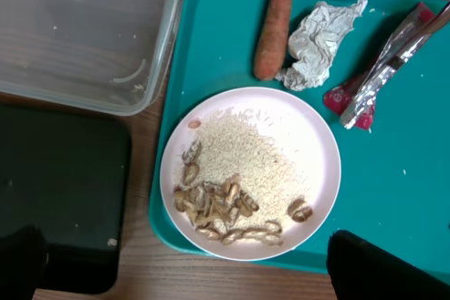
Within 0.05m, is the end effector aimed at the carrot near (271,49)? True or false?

false

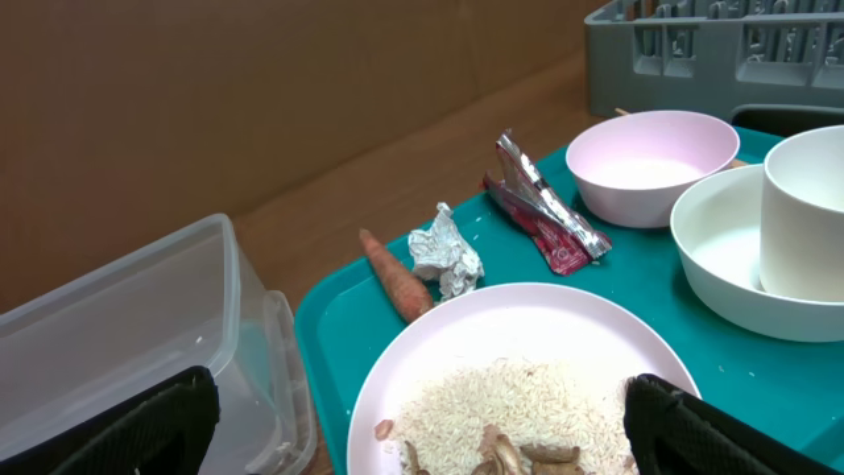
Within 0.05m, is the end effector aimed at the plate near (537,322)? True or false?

false

